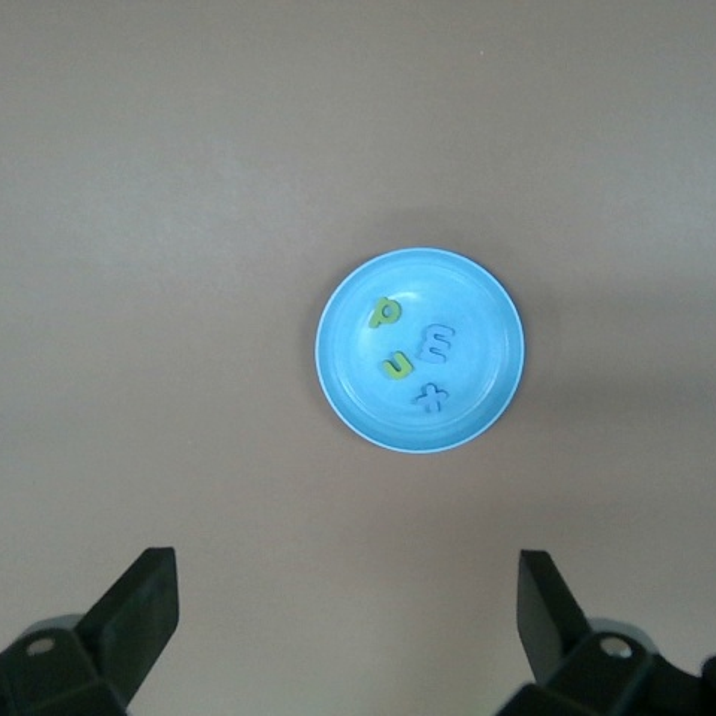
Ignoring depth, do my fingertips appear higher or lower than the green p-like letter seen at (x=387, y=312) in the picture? In the picture, the fingertips appear lower than the green p-like letter seen at (x=387, y=312).
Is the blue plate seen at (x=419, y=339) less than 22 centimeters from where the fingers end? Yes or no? No.
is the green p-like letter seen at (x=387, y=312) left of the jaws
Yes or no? No.
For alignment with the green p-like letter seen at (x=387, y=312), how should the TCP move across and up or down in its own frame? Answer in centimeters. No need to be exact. Move 1 centimeter right and 8 centimeters up.
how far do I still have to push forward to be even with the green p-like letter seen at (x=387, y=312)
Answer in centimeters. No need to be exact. Around 41 centimeters forward.
